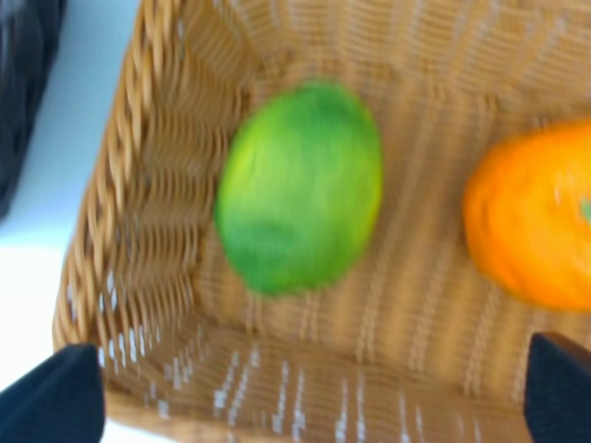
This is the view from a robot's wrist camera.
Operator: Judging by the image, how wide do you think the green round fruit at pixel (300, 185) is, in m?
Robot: 0.061 meters.
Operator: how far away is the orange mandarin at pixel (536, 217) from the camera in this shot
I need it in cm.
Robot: 19.1 centimeters.
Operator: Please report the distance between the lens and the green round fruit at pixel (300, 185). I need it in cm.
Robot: 19.2 centimeters.
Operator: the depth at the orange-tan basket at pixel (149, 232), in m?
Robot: 0.208 meters.
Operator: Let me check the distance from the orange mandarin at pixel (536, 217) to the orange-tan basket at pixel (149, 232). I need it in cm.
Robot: 13.8 centimeters.
